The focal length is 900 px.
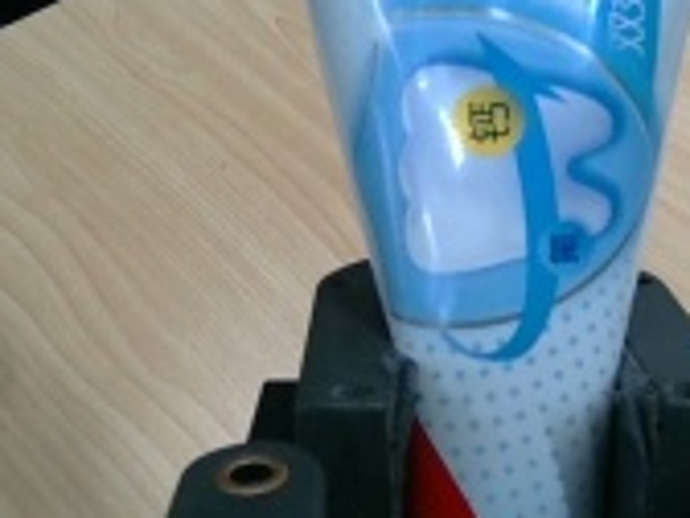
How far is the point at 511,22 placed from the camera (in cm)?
7.2

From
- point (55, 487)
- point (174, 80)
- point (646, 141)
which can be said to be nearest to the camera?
point (646, 141)

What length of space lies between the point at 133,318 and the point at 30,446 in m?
0.06

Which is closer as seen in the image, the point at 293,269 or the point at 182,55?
the point at 293,269

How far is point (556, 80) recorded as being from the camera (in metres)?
0.07

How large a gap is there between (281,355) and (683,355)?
0.28 meters

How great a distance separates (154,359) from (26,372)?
5.0 centimetres

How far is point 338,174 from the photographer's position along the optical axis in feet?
1.34

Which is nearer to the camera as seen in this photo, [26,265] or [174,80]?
[26,265]

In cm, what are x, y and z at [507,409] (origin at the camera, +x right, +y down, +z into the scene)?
(1.4, 1.3, 7.7)

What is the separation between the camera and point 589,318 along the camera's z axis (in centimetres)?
7.7

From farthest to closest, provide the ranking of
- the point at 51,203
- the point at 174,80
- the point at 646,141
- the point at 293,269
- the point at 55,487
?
1. the point at 174,80
2. the point at 51,203
3. the point at 293,269
4. the point at 55,487
5. the point at 646,141

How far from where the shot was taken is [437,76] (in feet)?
0.24

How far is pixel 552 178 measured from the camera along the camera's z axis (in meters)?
0.07

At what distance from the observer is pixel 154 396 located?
343 mm

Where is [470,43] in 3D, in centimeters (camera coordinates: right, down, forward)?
(1.0, -1.7, 7.2)

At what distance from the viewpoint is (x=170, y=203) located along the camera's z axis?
40.7 centimetres

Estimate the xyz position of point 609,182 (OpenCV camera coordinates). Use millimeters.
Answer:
(23, -6, 75)

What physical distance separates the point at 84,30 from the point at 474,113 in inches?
18.36

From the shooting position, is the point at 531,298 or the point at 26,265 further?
the point at 26,265

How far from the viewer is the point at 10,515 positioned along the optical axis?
316 mm

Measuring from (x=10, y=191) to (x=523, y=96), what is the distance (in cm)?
38.8

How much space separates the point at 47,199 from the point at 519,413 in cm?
37.4
